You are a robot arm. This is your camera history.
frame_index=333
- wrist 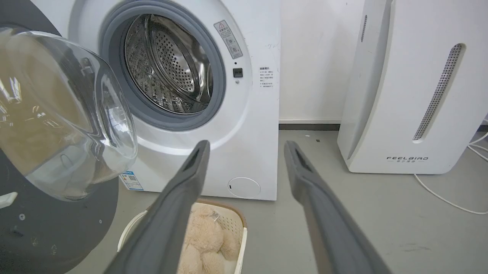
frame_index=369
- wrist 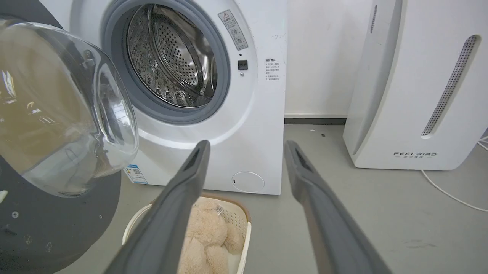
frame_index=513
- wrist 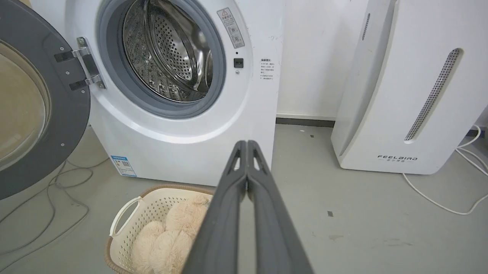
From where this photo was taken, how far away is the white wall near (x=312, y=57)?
859mm

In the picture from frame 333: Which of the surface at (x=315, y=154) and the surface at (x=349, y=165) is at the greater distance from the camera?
the surface at (x=315, y=154)

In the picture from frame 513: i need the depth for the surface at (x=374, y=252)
537mm

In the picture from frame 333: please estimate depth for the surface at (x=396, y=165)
710mm

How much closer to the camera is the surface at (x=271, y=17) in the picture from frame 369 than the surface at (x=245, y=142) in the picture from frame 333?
186mm

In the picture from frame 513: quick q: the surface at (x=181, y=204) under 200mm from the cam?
nope

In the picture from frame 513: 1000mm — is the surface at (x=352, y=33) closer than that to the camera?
yep

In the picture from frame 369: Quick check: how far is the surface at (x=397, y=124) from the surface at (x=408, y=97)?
96mm

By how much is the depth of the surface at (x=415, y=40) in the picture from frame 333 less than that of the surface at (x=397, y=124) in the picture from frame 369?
140mm

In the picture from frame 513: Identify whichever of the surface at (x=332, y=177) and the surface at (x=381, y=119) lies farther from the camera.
the surface at (x=332, y=177)

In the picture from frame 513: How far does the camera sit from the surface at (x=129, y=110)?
586mm

